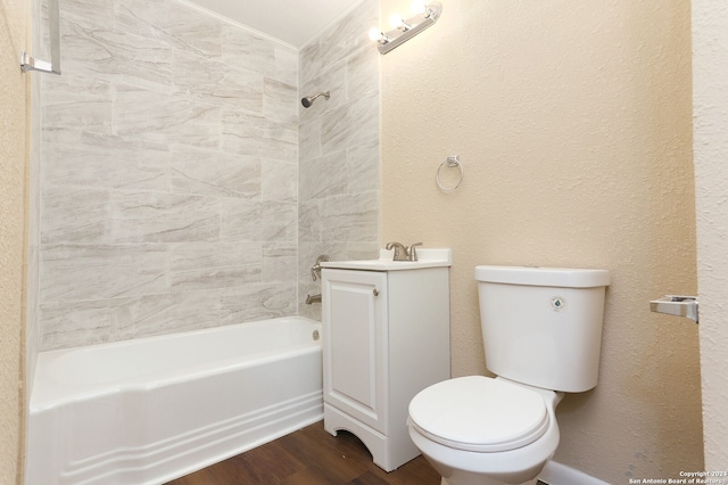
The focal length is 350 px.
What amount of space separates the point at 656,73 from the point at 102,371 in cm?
268

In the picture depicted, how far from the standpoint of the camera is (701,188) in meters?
0.67

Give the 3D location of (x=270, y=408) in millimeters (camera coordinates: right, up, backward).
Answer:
(-448, -790, -1676)

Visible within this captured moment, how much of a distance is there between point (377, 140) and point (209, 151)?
1077mm

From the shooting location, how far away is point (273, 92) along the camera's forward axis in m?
2.51

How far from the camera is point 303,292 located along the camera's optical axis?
8.55ft

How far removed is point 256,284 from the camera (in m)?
2.44

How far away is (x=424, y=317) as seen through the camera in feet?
5.12

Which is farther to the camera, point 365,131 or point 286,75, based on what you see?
point 286,75

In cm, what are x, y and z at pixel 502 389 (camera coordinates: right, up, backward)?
(44, -47, -112)

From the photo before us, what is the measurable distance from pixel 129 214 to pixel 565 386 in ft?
7.34

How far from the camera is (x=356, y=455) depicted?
1.52 metres

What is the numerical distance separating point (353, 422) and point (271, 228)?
144cm

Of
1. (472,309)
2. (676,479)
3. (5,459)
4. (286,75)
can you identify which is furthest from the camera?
(286,75)

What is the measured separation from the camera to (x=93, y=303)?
1.88m

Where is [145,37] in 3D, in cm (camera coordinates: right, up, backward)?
(-126, 118, -202)

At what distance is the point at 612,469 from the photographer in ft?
3.92

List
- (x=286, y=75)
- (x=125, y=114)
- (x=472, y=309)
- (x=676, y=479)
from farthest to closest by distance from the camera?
(x=286, y=75) → (x=125, y=114) → (x=472, y=309) → (x=676, y=479)

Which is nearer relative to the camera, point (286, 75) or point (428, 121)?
point (428, 121)

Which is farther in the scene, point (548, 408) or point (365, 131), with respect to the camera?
point (365, 131)

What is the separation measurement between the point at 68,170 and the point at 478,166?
204 centimetres

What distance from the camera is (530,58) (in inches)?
54.9

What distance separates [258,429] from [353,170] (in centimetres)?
149
